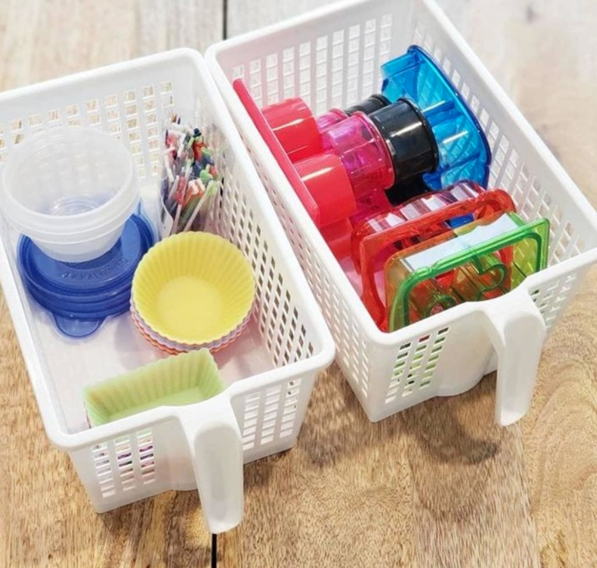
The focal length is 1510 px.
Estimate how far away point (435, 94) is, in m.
0.880
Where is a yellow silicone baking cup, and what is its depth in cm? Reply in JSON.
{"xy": [193, 288], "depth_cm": 86.8}
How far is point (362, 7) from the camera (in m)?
0.882
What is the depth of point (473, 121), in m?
0.859
